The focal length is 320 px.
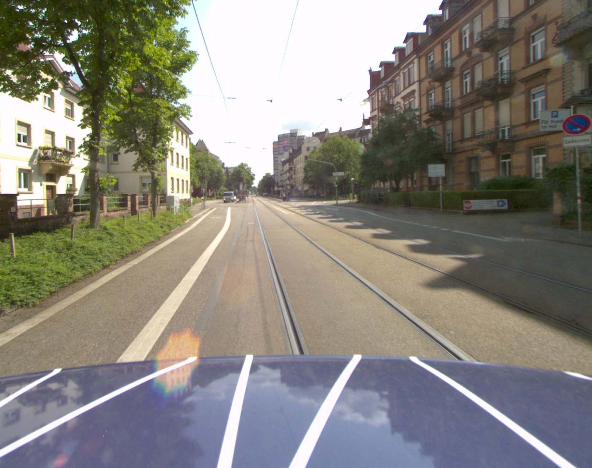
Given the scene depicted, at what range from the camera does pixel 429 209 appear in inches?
921

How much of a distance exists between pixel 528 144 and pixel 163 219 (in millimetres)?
22720

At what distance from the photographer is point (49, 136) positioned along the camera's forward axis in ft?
66.0

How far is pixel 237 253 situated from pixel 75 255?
157 inches

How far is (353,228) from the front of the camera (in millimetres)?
15101

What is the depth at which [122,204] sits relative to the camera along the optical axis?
20288 millimetres

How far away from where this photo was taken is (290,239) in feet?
39.6

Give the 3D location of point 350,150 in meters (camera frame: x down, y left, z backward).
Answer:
(-16.41, -10.18, -63.00)

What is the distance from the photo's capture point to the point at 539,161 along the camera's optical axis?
2221 centimetres

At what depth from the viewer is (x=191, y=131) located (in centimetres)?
3997

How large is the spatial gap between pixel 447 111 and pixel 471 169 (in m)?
5.38

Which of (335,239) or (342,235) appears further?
(342,235)

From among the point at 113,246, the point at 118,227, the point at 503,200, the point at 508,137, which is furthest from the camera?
the point at 508,137

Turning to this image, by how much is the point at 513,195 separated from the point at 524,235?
840cm

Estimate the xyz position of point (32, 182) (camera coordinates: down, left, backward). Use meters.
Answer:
(-3.28, 17.36, -18.51)

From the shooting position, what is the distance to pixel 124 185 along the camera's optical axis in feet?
98.9

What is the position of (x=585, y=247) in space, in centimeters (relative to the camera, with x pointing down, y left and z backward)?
(28, -778, -1013)

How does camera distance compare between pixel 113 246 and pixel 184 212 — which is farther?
pixel 184 212

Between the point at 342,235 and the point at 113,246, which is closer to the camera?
the point at 113,246

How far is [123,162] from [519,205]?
1259 inches

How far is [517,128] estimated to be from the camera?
2265 cm

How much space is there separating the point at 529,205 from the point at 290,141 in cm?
2875

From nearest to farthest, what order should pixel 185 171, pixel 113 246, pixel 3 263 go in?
pixel 3 263 → pixel 113 246 → pixel 185 171
